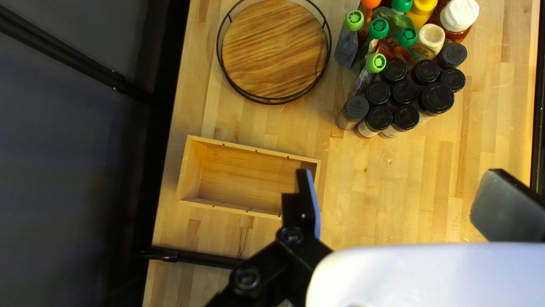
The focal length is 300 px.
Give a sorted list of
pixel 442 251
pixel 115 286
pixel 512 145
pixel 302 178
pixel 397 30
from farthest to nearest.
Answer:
pixel 115 286, pixel 512 145, pixel 397 30, pixel 302 178, pixel 442 251

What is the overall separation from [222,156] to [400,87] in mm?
374

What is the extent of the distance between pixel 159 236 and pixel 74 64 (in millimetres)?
387

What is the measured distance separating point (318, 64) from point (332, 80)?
1.96 inches

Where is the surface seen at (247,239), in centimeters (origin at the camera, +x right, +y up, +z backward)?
(-4.9, -17.1, -63.2)

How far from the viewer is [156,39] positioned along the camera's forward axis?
86.4 centimetres

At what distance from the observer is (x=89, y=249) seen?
26.03 inches

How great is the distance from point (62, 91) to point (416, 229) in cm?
74.6

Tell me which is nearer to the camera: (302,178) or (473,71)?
(302,178)

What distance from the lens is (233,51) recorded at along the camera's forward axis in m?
0.646

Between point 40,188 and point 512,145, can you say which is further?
point 512,145

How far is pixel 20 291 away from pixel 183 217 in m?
0.291

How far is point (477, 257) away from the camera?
0.252 feet

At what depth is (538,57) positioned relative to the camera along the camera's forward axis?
62.6 cm

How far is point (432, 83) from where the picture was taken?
1.757 feet

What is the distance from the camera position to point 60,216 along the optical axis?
1.885 ft

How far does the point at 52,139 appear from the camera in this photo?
1.798ft

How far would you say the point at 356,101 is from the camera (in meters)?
0.534

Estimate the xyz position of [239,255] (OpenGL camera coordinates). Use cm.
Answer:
(-6.5, -20.3, -63.1)

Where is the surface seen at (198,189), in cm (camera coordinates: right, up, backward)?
(-15.4, -6.5, -63.6)

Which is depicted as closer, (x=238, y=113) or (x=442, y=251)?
(x=442, y=251)

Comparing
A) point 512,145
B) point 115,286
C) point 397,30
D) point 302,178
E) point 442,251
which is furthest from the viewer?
point 115,286

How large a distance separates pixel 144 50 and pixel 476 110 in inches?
32.52
